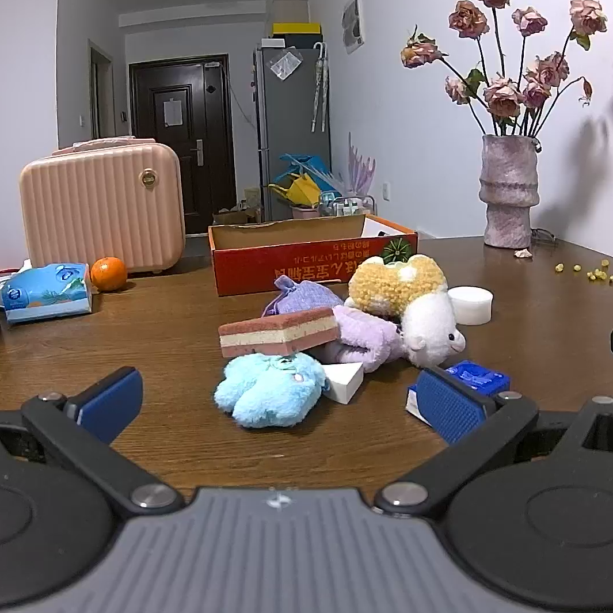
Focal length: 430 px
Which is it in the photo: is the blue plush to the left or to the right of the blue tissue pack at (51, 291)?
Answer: Right
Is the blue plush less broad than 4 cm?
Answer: No
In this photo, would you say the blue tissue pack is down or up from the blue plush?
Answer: Up
